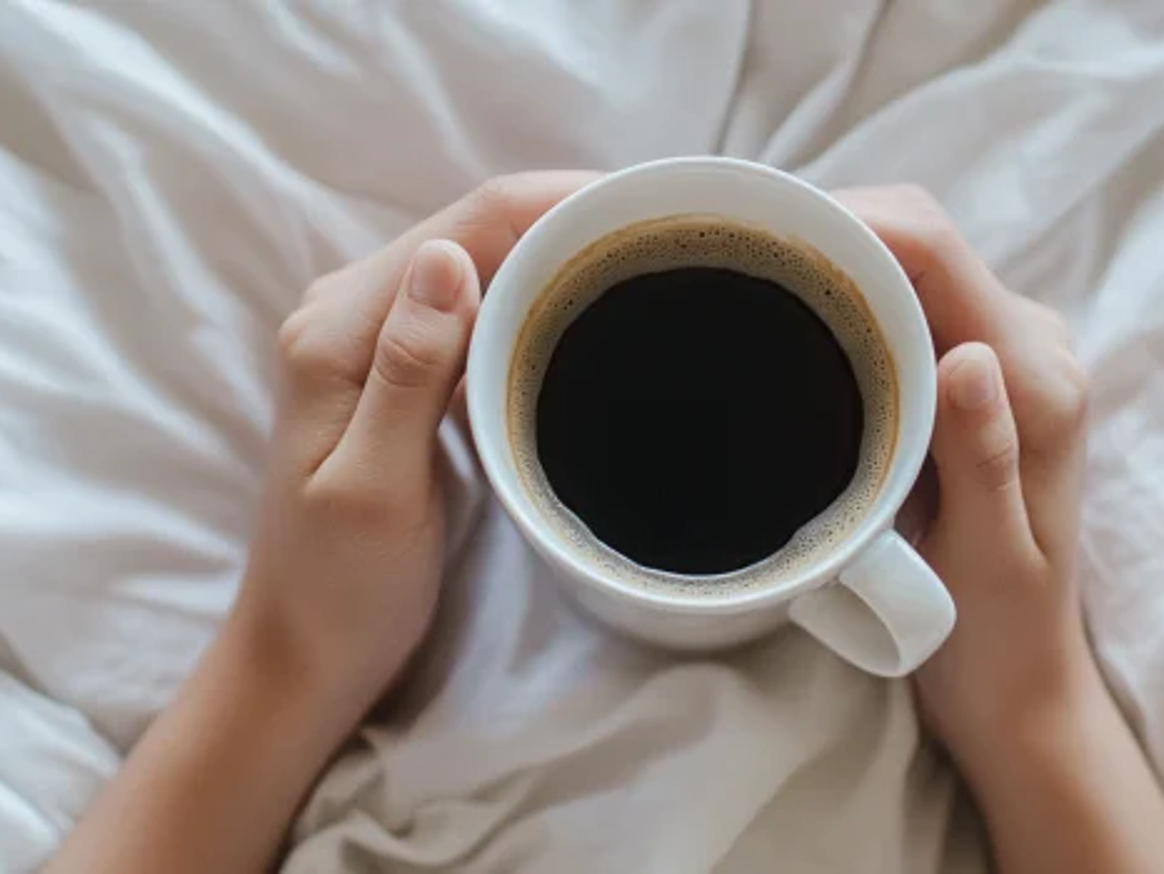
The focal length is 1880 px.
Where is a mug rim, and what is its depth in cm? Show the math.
Location: (495, 395)
Opposite edges: (465, 390), (935, 405)
Span in pixels = √((935 − 465)² + (405 − 390)²) = 470 px
Real span ≈ 8.8 cm
Depth = focal length × real span / span in pixels = 1880 × 8.8 / 470 = 35.2 cm
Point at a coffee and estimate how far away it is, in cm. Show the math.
Location: (703, 403)
Opposite edges: (518, 353), (887, 453)
Span in pixels = √((887 − 518)² + (453 − 353)²) = 382 px
Real span ≈ 7.8 cm
Depth = focal length × real span / span in pixels = 1880 × 7.8 / 382 = 38.4 cm
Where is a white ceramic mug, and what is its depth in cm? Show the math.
Location: (845, 573)
Opposite edges: (595, 183), (885, 672)
Span in pixels = √((885 − 595)² + (672 − 183)²) = 569 px
Real span ≈ 10.9 cm
Depth = focal length × real span / span in pixels = 1880 × 10.9 / 569 = 36.0 cm
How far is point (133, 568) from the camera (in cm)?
44.5
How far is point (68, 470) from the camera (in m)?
0.447
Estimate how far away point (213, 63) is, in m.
0.460
